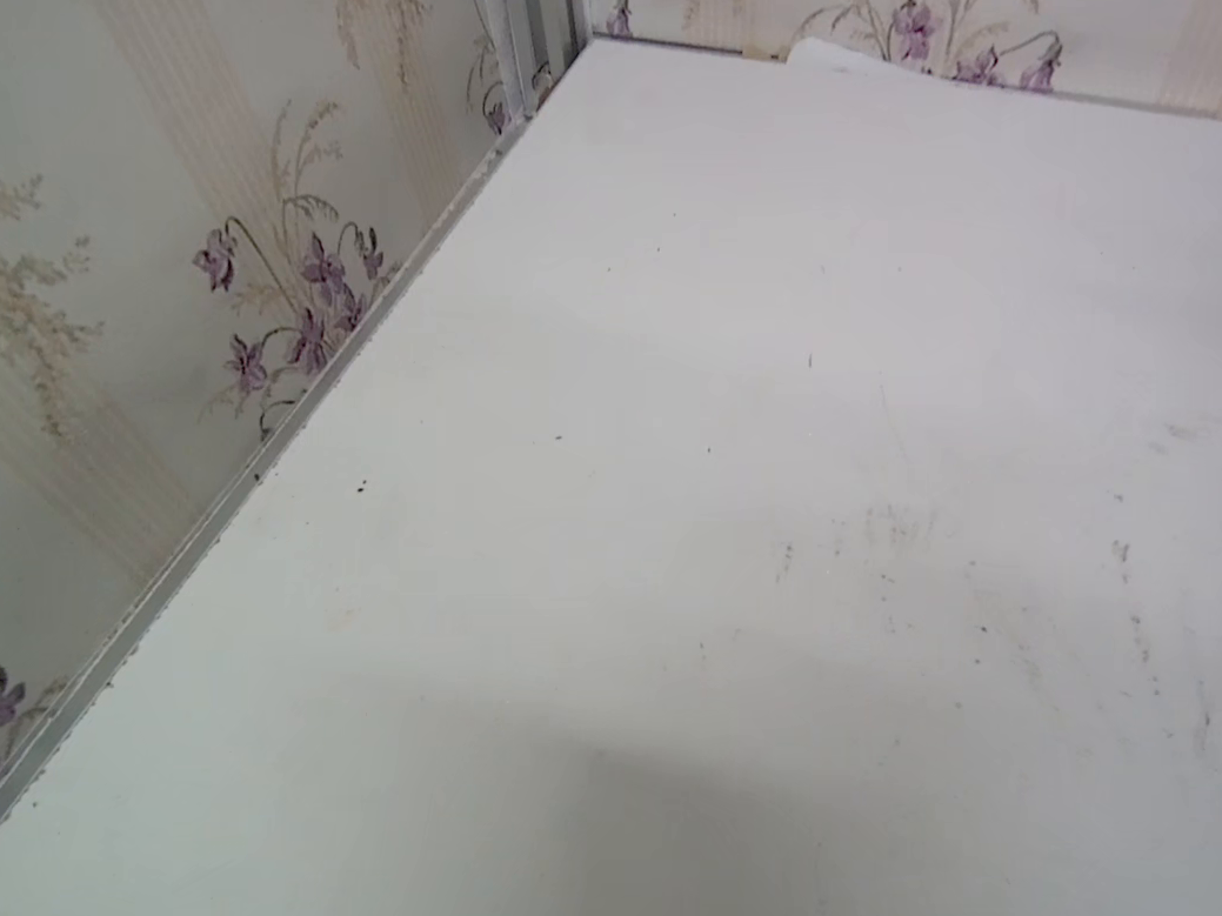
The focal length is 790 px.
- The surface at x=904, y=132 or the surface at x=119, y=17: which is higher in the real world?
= surface at x=119, y=17
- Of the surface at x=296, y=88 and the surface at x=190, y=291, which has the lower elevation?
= surface at x=190, y=291
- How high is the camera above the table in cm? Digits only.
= 19.4
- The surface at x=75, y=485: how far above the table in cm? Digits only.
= 1.7
